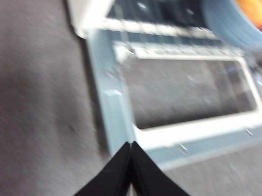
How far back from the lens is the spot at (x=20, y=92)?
23.6 cm
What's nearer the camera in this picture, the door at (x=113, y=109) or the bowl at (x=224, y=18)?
the door
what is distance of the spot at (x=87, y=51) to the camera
29.0 cm
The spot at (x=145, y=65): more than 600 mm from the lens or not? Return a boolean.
false
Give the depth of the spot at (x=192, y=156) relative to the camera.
25.5 cm
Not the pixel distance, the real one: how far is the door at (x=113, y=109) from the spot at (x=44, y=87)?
8.6 cm
